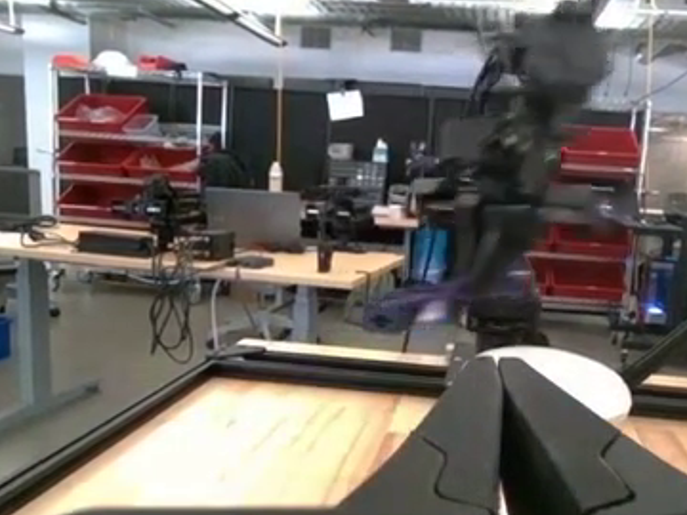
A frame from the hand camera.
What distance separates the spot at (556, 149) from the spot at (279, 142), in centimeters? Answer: 465.0
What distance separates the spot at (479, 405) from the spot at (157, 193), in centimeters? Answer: 240.8
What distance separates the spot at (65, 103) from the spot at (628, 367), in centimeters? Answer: 537.5
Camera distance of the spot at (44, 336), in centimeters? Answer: 294.8
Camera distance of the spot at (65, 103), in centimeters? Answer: 528.4
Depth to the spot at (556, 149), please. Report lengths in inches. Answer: 20.0
